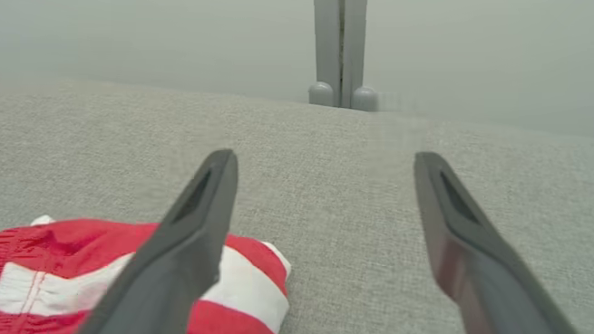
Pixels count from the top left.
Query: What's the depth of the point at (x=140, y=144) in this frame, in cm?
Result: About 36.1 cm
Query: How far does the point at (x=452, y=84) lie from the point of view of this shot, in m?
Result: About 0.646 m
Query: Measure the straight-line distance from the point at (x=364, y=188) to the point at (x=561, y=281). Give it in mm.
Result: About 126 mm
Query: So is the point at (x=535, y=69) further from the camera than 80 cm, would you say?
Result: No
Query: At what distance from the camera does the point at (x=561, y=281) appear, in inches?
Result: About 9.6 in
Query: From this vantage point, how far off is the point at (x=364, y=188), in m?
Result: About 0.307 m
